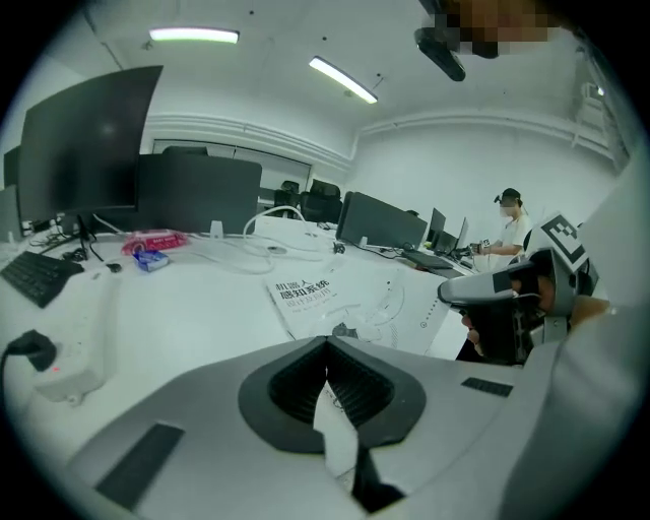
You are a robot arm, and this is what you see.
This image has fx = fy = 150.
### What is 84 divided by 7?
It is 12

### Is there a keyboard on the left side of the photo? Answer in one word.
Yes

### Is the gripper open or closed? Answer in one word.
Closed

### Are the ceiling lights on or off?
The ceiling lights are on.

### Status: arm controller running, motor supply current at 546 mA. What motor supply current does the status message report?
546 mA

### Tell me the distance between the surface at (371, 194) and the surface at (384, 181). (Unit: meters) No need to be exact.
0.39 m

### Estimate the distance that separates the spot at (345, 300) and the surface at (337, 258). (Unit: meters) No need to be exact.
0.26 m

